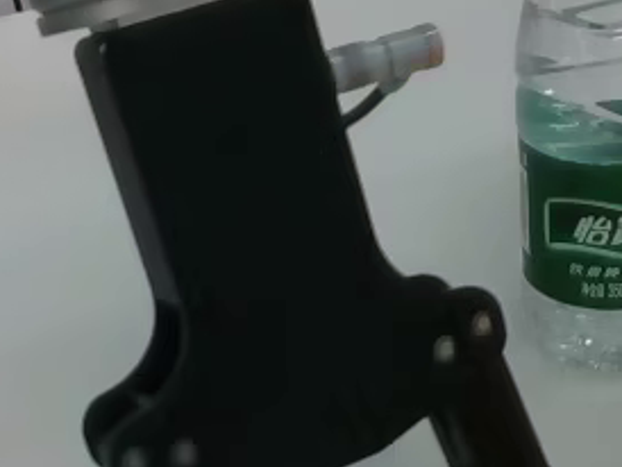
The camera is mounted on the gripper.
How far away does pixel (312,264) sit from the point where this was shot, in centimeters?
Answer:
25.4cm, roughly.
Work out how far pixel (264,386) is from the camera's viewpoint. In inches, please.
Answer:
Around 10.1in.
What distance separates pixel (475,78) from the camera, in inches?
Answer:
I'd say 27.3in.
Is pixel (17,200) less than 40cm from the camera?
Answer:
no
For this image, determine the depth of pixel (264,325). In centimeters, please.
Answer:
That's 25.3cm.
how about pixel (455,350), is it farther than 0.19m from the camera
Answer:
yes
